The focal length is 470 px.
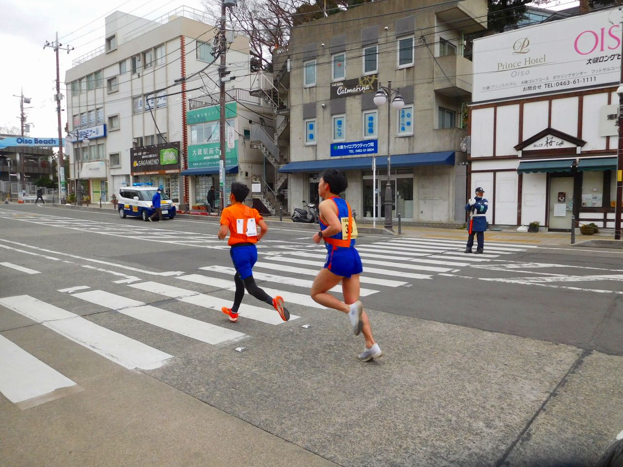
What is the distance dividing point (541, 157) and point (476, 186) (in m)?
3.00

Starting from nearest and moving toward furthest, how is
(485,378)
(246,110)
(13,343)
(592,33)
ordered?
(485,378) → (13,343) → (592,33) → (246,110)

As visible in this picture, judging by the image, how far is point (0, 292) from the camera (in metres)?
8.34

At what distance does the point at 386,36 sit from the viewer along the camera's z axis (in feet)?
79.6

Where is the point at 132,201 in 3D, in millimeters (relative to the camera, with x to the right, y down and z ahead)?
(-10466, -1894, 27453)

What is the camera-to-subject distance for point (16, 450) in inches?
127

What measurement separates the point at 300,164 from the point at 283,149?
450cm

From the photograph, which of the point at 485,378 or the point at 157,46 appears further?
the point at 157,46

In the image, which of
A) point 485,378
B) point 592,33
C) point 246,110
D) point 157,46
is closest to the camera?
point 485,378

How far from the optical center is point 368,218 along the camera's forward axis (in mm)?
25312

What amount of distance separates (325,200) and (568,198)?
58.5 feet

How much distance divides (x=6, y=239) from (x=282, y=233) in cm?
1011

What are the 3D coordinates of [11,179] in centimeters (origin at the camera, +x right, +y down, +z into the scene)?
(-4992, -903, 7806)

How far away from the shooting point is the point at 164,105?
38.4 metres

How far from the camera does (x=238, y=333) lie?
19.0 feet

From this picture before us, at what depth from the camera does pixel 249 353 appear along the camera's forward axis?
5.08 m

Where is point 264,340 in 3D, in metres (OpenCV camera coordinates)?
(-0.55, 1.26, 5.54)

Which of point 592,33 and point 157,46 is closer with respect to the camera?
point 592,33

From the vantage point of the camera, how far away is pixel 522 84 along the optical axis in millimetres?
20188

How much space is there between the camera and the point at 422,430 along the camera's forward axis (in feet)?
11.1

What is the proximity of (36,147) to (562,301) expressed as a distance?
86.3m

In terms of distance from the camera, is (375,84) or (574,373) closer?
(574,373)

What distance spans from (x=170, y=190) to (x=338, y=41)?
19.5m
